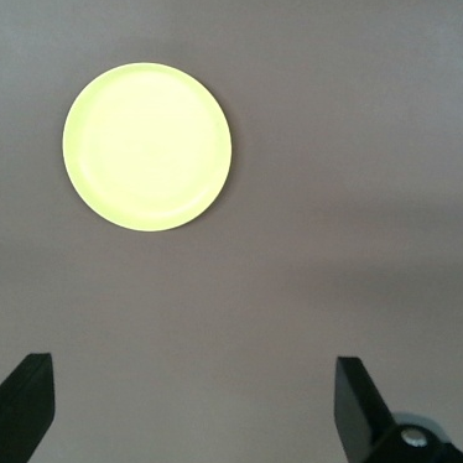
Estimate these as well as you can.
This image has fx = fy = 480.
> the yellow plate at (147, 141) how wide
(Unit: m) Round it.
~0.18 m
> How far is the yellow plate at (147, 141) from me, looking through this camera in m? Round it.
~0.54 m
